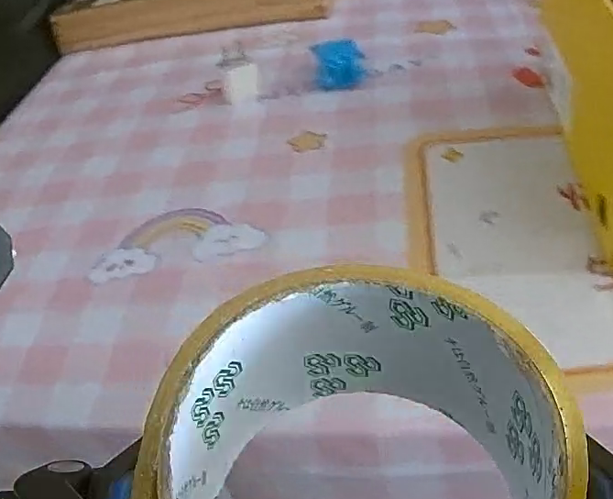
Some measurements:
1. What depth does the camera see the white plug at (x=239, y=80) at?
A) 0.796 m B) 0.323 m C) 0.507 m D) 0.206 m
C) 0.507 m
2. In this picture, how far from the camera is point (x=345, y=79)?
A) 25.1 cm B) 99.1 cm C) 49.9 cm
C) 49.9 cm
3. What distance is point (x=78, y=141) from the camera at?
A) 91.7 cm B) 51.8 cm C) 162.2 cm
B) 51.8 cm
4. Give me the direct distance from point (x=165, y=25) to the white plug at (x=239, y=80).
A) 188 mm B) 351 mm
A) 188 mm
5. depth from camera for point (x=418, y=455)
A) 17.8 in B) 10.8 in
B) 10.8 in
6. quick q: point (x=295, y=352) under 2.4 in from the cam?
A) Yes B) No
B) No
